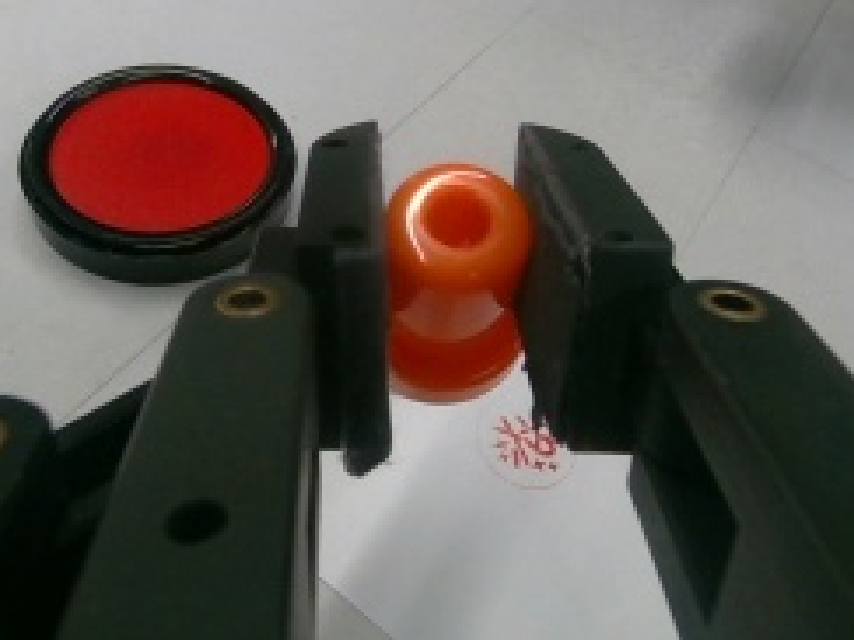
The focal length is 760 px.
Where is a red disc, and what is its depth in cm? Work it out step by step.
Location: (162, 148)
Edge pixels: (50, 157), (271, 157)
Size in the image = 271 - 50 = 221 px
Actual size ≈ 5.5 cm
Depth = focal length * actual size / size in the image = 760 * 5.5 / 221 = 18.9 cm
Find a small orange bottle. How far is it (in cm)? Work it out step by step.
Location: (460, 236)
Edge pixels: (458, 166), (458, 400)
Size in the image = 400 - 166 = 234 px
Actual size ≈ 3.2 cm
Depth = focal length * actual size / size in the image = 760 * 3.2 / 234 = 10.4 cm
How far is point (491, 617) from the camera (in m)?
0.151
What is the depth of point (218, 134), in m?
0.204
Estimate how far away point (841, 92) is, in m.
0.288
